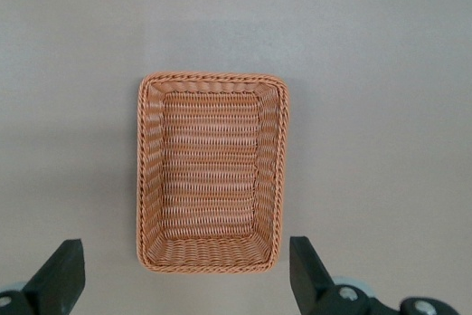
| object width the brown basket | 240 mm |
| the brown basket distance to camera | 624 mm |
